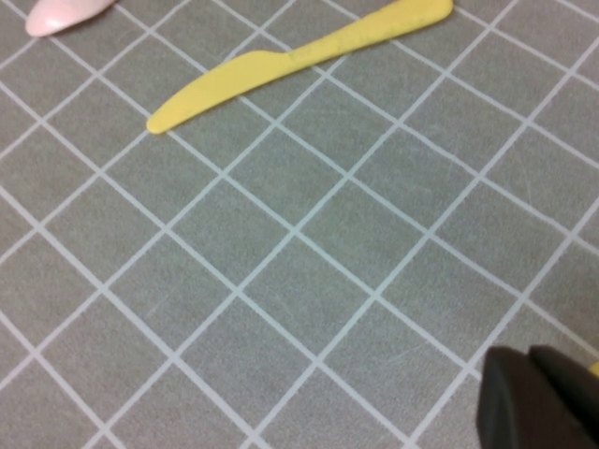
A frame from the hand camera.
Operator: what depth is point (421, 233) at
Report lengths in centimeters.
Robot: Around 26.6 centimeters
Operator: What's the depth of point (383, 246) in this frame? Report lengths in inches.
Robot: Around 10.4 inches
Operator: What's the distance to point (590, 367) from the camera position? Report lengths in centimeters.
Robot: Around 23.7 centimeters
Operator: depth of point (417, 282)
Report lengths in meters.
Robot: Around 0.256 meters
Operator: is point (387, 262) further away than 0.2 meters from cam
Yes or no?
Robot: Yes
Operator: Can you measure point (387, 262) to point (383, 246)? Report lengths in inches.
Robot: Around 0.3 inches
